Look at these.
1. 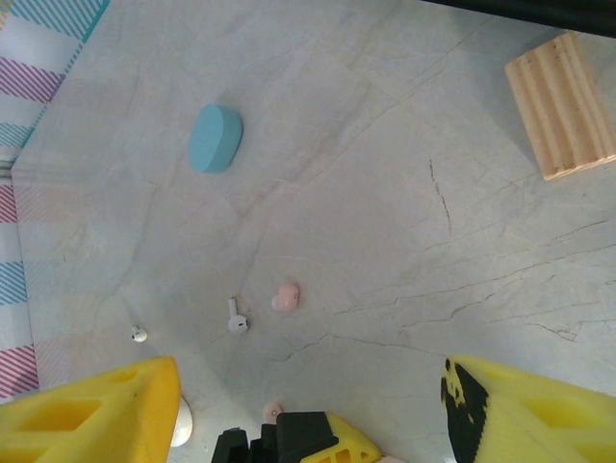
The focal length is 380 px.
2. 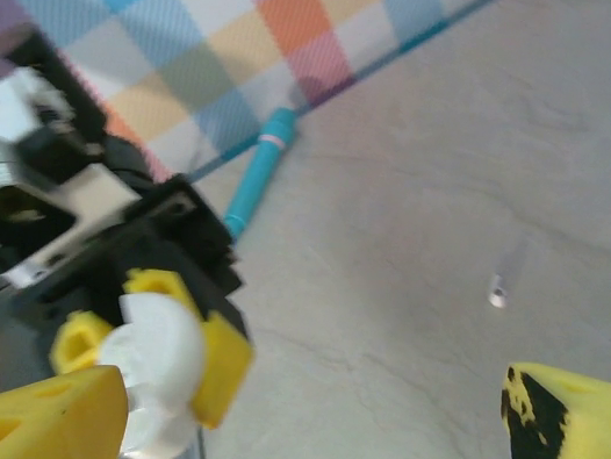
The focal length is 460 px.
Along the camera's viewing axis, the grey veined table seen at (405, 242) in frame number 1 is 9.2 inches out.
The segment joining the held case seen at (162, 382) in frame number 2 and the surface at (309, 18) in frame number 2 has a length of 25.8 inches.
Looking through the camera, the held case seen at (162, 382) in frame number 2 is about 5.3 inches away.
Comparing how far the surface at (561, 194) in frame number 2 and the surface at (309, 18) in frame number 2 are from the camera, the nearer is the surface at (561, 194) in frame number 2.
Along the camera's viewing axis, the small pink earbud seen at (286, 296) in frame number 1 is 11.1 inches out.
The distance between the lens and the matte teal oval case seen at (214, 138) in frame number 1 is 12.2 inches.
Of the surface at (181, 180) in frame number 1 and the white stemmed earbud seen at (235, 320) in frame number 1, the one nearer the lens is the white stemmed earbud seen at (235, 320) in frame number 1.
